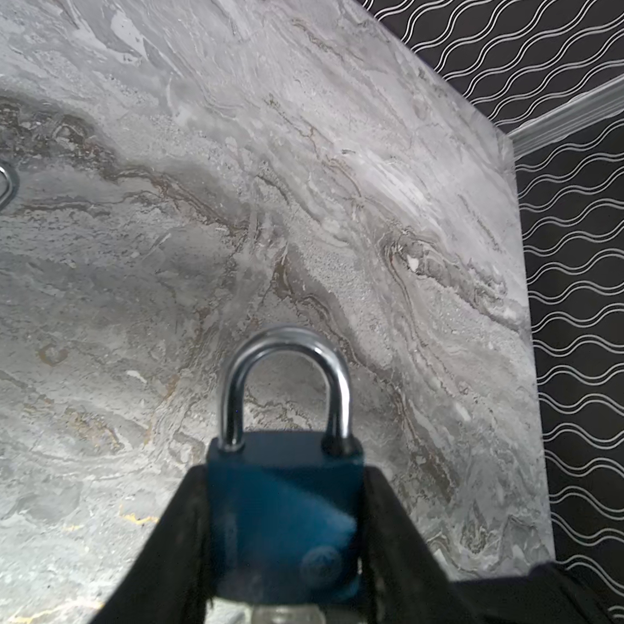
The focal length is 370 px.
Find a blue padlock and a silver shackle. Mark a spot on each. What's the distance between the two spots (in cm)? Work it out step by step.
Blue padlock: at (283, 480), depth ~ 8.2 cm
Silver shackle: at (283, 338), depth ~ 8.3 cm
Offset in the image plane ~ 3.0 cm
Depth offset = 8.3 - 8.2 = 0.1 cm
Distance = sqrt(offset in the image plane**2 + depth offset**2) = sqrt(3.0**2 + 0.1**2) = 3.0 cm
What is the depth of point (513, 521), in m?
0.459
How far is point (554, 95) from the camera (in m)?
0.630
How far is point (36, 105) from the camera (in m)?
0.243
